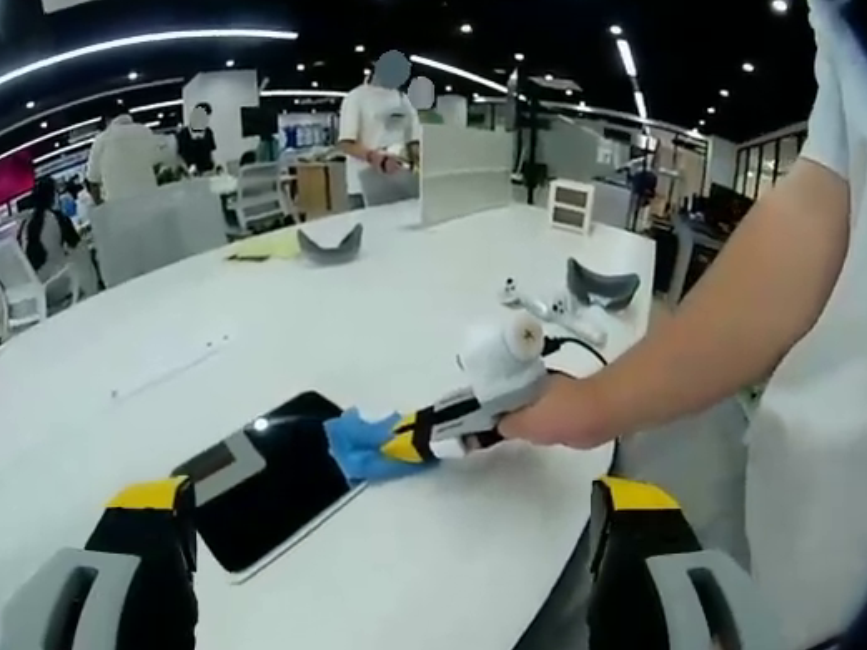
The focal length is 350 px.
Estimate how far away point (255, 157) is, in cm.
349.0
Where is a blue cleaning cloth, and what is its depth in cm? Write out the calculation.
Position in the image: (355, 438)
Opposite edges: (339, 467), (393, 434)
Apparent size = sqrt((393 - 339)**2 + (467 - 434)**2) = 63 px
Physical size ~ 6.8 cm
Distance = focal length * physical size / apparent size = 350 * 6.8 / 63 = 37.8 cm
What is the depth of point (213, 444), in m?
0.38
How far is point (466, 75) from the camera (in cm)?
469.4
